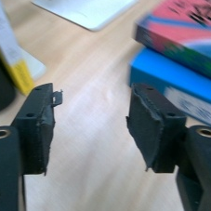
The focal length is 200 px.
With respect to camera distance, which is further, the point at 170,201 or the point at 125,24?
the point at 125,24

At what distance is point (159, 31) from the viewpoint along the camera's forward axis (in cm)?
15.9

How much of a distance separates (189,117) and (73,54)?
0.13m

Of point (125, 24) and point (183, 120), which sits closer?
point (183, 120)

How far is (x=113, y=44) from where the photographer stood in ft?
0.75

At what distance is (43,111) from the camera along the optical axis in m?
0.08

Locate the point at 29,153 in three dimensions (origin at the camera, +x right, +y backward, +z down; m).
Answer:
(-0.030, -0.076, 0.019)

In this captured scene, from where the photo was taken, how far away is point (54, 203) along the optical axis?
0.14m

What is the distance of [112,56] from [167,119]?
15.1 centimetres

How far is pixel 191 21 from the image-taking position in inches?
6.42

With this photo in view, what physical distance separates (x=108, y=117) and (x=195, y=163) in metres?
0.11

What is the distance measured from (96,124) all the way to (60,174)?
1.93 inches

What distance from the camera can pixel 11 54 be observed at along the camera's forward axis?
14.9cm

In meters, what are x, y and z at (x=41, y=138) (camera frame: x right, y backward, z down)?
(-0.025, -0.075, 0.013)

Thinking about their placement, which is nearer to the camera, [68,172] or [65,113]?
[68,172]

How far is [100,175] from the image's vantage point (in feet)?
0.48

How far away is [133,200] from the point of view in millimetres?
137

